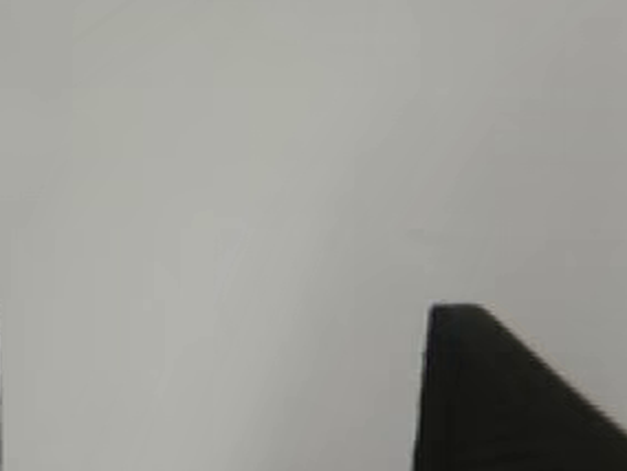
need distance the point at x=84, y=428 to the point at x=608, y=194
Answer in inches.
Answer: 7.9
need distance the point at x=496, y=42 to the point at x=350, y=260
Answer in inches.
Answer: 4.6
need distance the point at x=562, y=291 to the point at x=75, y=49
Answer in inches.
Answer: 8.2
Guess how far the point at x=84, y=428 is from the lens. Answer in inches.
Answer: 13.7
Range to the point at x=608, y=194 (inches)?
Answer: 15.7
